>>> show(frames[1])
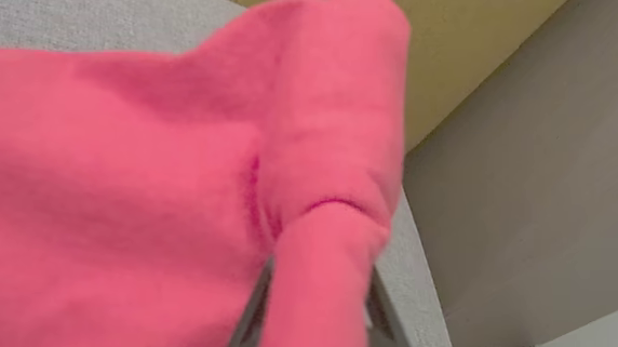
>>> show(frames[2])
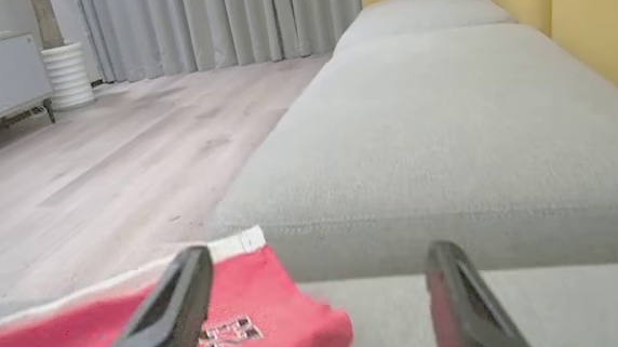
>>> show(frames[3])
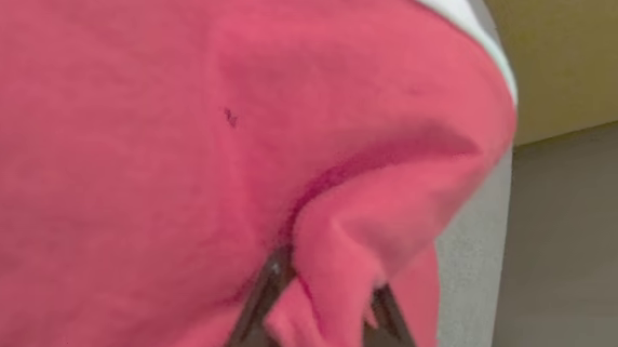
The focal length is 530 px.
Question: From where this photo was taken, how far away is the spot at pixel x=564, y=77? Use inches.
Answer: 18.8 inches

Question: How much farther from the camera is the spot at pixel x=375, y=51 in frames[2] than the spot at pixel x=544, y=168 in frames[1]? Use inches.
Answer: 28.9 inches

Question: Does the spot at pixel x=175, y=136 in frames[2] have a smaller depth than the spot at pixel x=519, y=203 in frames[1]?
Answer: no

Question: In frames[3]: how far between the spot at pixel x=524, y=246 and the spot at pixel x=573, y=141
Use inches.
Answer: 4.7 inches

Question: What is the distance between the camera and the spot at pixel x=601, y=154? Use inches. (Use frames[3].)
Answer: 20.7 inches

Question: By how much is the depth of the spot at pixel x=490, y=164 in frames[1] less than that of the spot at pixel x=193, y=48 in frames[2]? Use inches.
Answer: 126.9 inches

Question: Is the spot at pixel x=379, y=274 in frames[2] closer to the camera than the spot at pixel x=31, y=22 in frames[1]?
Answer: no

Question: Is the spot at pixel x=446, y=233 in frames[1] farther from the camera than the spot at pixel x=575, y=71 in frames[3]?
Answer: yes

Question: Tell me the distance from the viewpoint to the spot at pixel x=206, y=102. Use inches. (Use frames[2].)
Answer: 111.2 inches

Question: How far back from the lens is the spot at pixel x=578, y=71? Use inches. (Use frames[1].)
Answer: 19.3 inches

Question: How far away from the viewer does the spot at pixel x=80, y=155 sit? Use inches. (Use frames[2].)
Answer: 87.9 inches

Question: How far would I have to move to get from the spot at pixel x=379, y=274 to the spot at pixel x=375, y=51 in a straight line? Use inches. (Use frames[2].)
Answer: 32.2 inches

